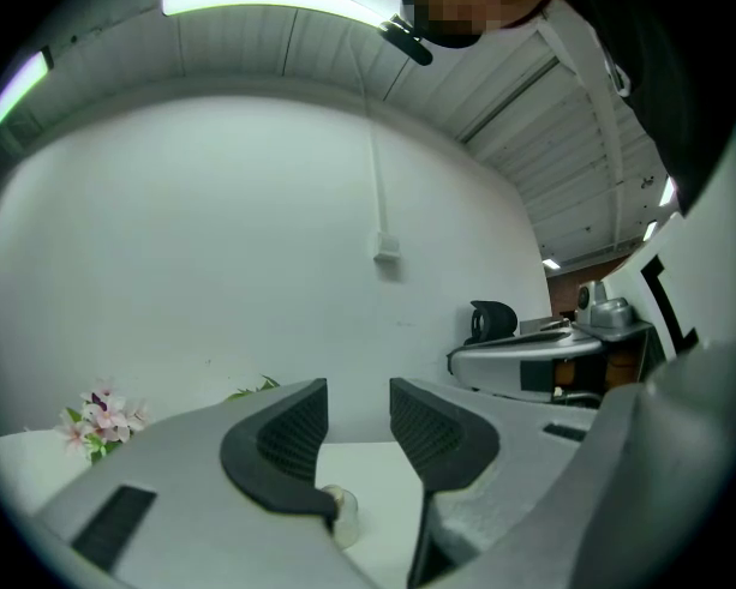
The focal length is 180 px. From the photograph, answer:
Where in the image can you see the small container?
(345, 516)

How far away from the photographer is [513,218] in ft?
4.225

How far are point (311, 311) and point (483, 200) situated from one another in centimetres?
133.8

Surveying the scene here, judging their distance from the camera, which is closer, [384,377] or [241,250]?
[241,250]

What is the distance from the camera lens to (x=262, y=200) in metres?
0.490

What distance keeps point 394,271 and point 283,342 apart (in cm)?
42.2

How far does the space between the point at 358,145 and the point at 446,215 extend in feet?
1.776

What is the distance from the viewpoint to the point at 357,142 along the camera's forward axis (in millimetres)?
705

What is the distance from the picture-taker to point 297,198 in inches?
21.16

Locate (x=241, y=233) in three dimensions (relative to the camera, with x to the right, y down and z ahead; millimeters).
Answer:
(-368, -181, 450)

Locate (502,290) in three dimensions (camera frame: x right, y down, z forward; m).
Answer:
(0.792, -0.021, 0.932)

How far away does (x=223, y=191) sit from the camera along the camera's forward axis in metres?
0.442

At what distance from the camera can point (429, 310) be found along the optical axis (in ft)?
2.175

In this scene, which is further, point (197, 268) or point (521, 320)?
point (521, 320)

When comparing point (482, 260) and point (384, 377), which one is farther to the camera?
point (482, 260)

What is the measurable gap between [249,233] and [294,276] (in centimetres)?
19.3

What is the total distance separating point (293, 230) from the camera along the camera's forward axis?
515 millimetres

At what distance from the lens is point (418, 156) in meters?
0.869
